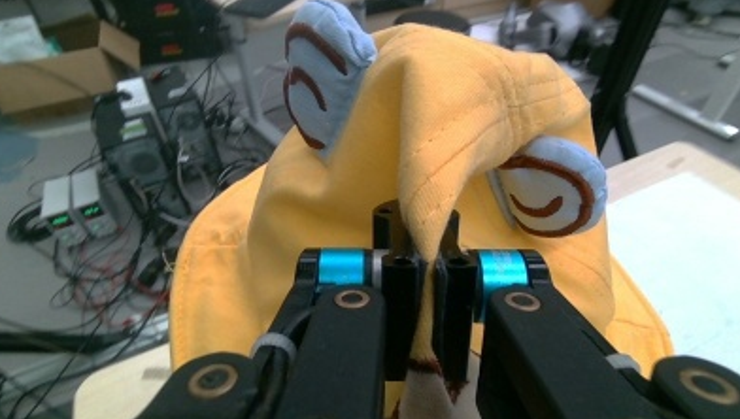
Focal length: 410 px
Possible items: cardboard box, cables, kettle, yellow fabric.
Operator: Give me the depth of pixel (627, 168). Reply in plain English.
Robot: The estimated depth of pixel (627, 168) from the camera is 68 cm.
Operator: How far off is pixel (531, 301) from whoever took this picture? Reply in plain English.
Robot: Pixel (531, 301) appears at a camera distance of 7 cm.
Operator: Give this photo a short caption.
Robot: Gripper pinching a yellow fabric hat
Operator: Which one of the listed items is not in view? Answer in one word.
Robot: Kettle
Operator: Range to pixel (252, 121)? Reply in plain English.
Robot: Pixel (252, 121) lies at roughly 186 cm from the camera.
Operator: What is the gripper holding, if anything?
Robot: A yellow cloth hat
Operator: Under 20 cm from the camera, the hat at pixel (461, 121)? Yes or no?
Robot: yes
